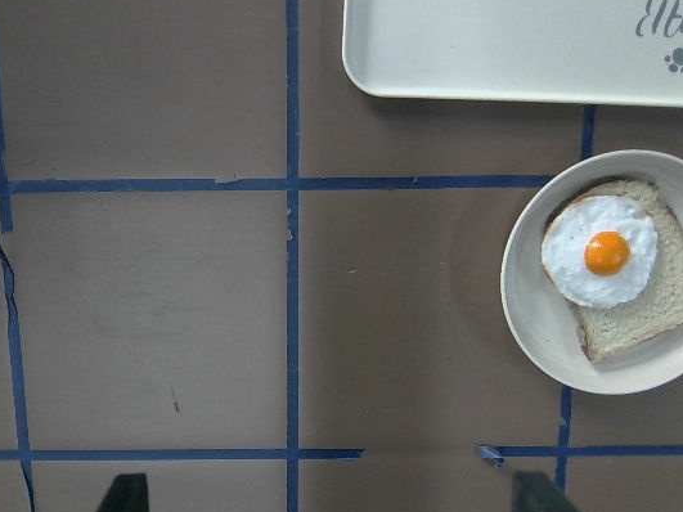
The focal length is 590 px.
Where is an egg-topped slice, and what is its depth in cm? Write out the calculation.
Position in the image: (600, 247)
Endpoints: (542, 252), (656, 252)
Apparent span = 656 - 542 = 114 px
Real span ≈ 9.1 cm
Depth = focal length · real span / apparent span = 590 · 9.1 / 114 = 47.1 cm
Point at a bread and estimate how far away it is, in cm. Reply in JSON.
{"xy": [607, 331], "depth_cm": 49.4}
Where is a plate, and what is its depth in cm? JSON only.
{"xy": [542, 323], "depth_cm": 50.3}
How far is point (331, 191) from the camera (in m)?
0.49
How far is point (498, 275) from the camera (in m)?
0.50
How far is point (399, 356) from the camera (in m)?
0.52
